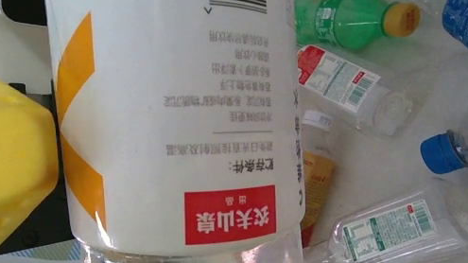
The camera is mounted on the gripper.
What's the range from the camera to the red label near <231, 215>?
Answer:
73 mm
Is the yellow cap near <401, 20> small enough across to fit a 60 mm opening? (Y/N)
Answer:
Y
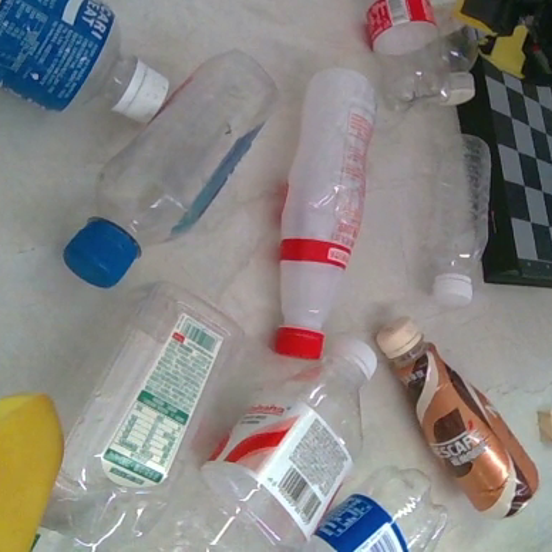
What's the range from the camera to the brown coffee bottle near <464, 431>?
Answer:
408 mm
Is the brown coffee bottle near <464, 431> small enough across to fit a 35 mm opening? (Y/N)
Answer:
N
